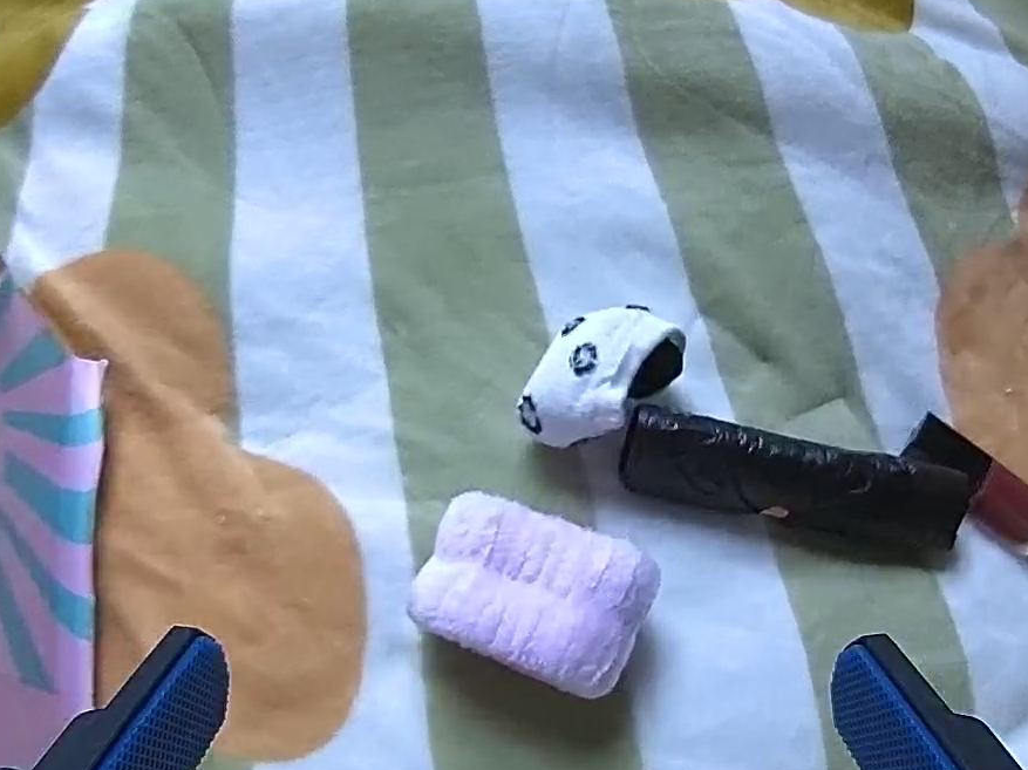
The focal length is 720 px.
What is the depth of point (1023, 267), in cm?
29.5
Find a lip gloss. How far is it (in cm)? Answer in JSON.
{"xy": [996, 484], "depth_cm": 25.3}
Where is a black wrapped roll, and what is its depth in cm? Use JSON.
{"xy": [791, 484], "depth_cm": 24.0}
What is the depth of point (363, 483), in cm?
25.3
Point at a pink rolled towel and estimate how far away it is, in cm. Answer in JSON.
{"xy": [536, 592], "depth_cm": 20.5}
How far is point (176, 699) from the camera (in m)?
0.091
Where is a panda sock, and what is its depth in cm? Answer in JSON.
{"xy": [600, 375], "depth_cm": 23.0}
